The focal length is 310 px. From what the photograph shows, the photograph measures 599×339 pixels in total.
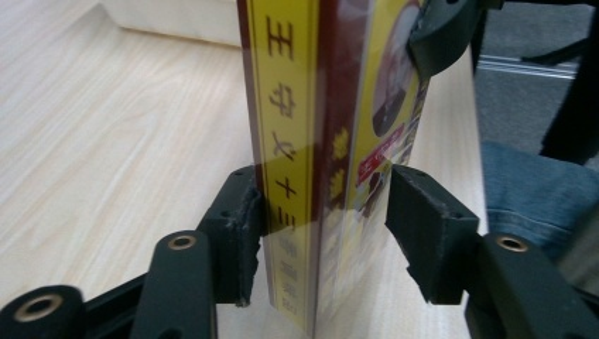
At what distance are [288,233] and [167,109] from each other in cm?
19.4

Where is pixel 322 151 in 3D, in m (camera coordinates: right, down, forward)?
(0.005, -0.004, 0.062)

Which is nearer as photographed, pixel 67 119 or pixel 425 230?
pixel 425 230

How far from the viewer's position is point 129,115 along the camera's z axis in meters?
0.235

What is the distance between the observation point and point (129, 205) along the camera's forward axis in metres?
0.189

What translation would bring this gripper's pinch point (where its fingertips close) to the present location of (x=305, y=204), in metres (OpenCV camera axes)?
(-0.008, 0.001, -0.042)

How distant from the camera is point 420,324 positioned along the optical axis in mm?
144

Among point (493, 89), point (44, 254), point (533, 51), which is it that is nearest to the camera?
point (44, 254)

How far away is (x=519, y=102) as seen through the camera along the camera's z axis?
1153mm

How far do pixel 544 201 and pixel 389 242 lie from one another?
19.1cm

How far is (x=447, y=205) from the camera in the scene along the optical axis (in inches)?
2.80

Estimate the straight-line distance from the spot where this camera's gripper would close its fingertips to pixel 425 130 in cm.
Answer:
12.9

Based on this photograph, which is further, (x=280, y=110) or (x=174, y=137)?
(x=174, y=137)

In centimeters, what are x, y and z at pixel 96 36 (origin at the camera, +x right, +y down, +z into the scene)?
(-20.1, -13.2, 30.0)

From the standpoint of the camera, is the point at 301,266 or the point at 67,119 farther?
the point at 67,119

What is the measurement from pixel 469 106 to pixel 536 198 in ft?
0.388

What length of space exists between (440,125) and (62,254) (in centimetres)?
24.9

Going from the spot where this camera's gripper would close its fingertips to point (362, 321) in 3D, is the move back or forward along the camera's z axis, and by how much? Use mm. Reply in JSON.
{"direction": "forward", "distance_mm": 32}

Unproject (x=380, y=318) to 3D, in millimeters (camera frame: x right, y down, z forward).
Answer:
(39, 71, 146)

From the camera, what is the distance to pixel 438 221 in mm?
70

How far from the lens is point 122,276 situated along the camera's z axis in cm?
16.4

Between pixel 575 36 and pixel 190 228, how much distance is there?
6.106ft

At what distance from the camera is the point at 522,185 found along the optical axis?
0.904ft

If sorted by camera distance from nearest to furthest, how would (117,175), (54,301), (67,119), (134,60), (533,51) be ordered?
(54,301) < (117,175) < (67,119) < (134,60) < (533,51)

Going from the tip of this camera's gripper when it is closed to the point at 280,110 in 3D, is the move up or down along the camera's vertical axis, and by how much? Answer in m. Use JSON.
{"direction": "up", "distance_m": 0.019}

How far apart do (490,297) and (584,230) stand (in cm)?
24.5

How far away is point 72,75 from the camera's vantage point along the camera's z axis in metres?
0.267
